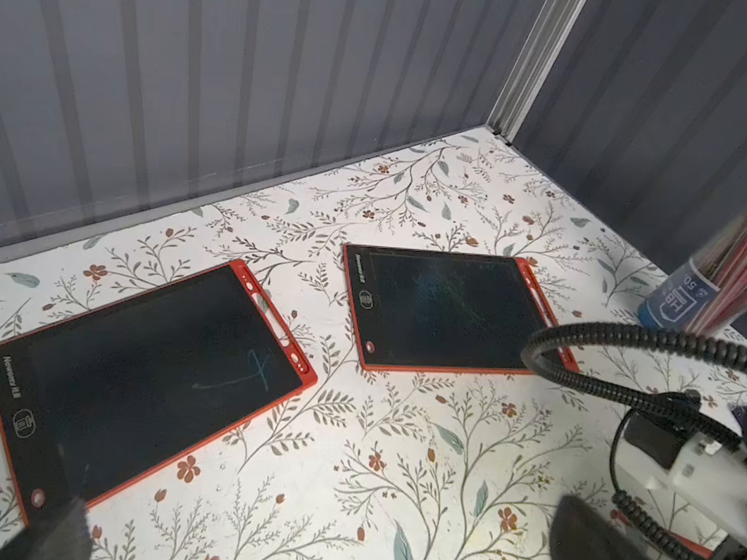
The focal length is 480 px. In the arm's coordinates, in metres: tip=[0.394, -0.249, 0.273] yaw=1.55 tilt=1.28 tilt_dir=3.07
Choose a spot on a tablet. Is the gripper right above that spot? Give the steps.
Tablet: pixel (140, 378)
Where the gripper would land: below the image
Gap right in the image ≈ -0.098 m
Gap up in the image ≈ 0.171 m
Image right, in the arm's axes = (cos(yaw), sin(yaw)) = (cos(1.55), sin(1.55)) = (0.021, 1.000)
Image up, in the arm's axes = (-sin(yaw), cos(yaw)) = (-1.000, 0.021)
Move = gap right * image right + gap up * image up = -0.098 * (0.021, 1.000) + 0.171 * (-1.000, 0.021) = (-0.173, -0.094) m
New position = tip + move = (0.394, -0.249) + (-0.173, -0.094) = (0.221, -0.343) m
Length of the move = sqrt((-0.173)^2 + (-0.094)^2) = 0.197 m
Lined up (within 0.02 m)? 0.197 >= 0.02, so no
